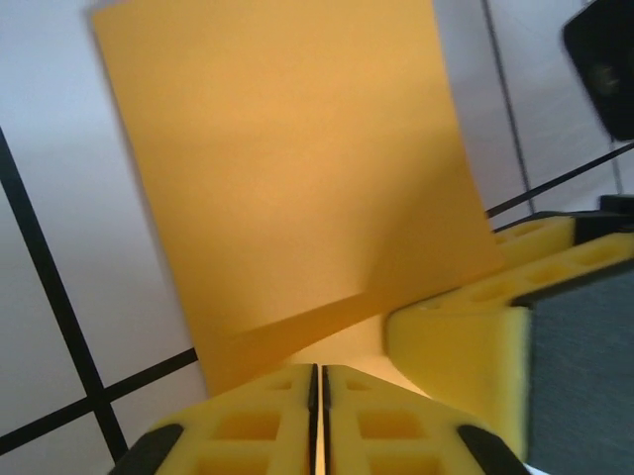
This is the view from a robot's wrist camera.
Query: What's the camera depth reading for the surface at (289, 42)? Use meters.
Result: 0.122 m
Query: What's the camera depth reading for the surface at (464, 283)? Use meters.
Result: 0.120 m
Query: What's the camera depth reading for the surface at (34, 397)? Use meters.
Result: 0.091 m
Query: What's the camera depth reading for the surface at (380, 159)? Use meters.
Result: 0.132 m
Query: What's the camera depth reading for the surface at (335, 233)? Use meters.
Result: 0.127 m
Query: What's the camera depth reading for the surface at (350, 180)? Use meters.
Result: 0.129 m
Query: distance from camera to the surface at (257, 342)? Use meters.
Result: 0.117 m
Query: Work out how far the surface at (380, 159) is from the surface at (350, 180). Use meters.
Result: 0.013 m
